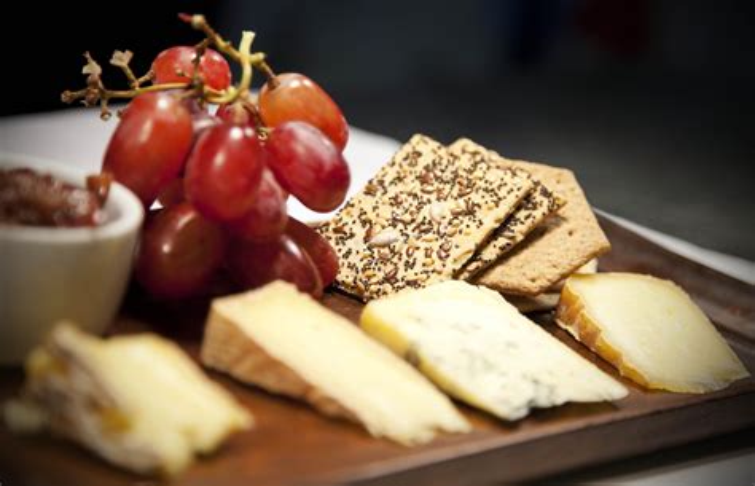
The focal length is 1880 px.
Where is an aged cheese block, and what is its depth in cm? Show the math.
Pixel: (324, 362)
Opposite edges: (212, 311), (467, 429)
Size in the image = sqrt((467 - 212)^2 + (429 - 311)^2) = 281 px
True size: about 6.8 cm
Depth = focal length * true size / size in the image = 1880 * 6.8 / 281 = 45.5 cm
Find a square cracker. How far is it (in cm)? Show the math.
Pixel: (419, 219)
Opposite edges: (336, 278), (518, 169)
Size in the image = sqrt((518 - 336)^2 + (278 - 169)^2) = 212 px
True size: about 6.3 cm
Depth = focal length * true size / size in the image = 1880 * 6.3 / 212 = 55.9 cm
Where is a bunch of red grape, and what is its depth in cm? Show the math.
Pixel: (230, 177)
Opposite edges: (153, 62), (316, 295)
Size in the image = sqrt((316 - 153)^2 + (295 - 62)^2) = 284 px
True size: about 7.4 cm
Depth = focal length * true size / size in the image = 1880 * 7.4 / 284 = 49.0 cm
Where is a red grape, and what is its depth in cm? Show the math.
Pixel: (150, 144)
Opposite edges: (133, 190), (169, 94)
Size in the image = sqrt((169 - 133)^2 + (190 - 94)^2) = 103 px
True size: about 2.6 cm
Depth = focal length * true size / size in the image = 1880 * 2.6 / 103 = 47.5 cm
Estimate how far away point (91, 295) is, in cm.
44.7
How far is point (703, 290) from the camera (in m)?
0.60
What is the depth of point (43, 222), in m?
0.44
